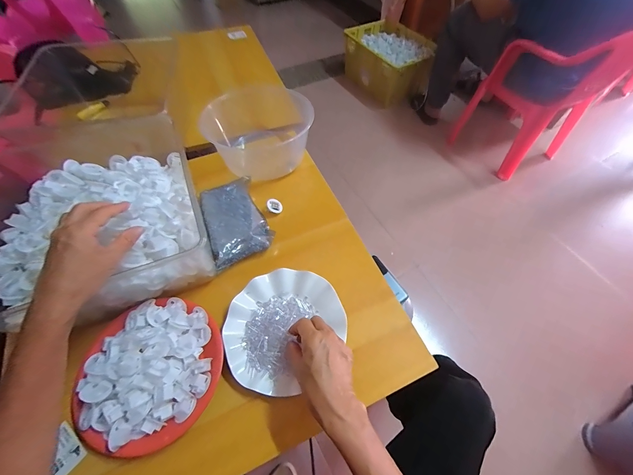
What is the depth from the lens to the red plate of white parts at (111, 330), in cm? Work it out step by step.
Edges: (74, 382), (219, 382)
Physical span across the line of sight ≈ 19.8 cm
Span in the image = 219 - 74 = 145 px
Focal length ≈ 270 px
Distance from the camera = focal length × physical span / span in the image = 270 × 19.8 / 145 = 36.9 cm
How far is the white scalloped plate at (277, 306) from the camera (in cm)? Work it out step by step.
Edges: (284, 268), (284, 397)
Physical span across the line of sight ≈ 19.9 cm
Span in the image = 397 - 268 = 129 px
Distance from the camera = focal length × physical span / span in the image = 270 × 19.9 / 129 = 41.7 cm
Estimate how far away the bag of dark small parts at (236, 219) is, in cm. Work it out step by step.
Edges: (212, 188), (245, 258)
Physical span across the line of sight ≈ 15.0 cm
Span in the image = √((245 - 212)² + (258 - 188)²) = 77 px
Distance from the camera = focal length × physical span / span in the image = 270 × 15.0 / 77 = 52.6 cm
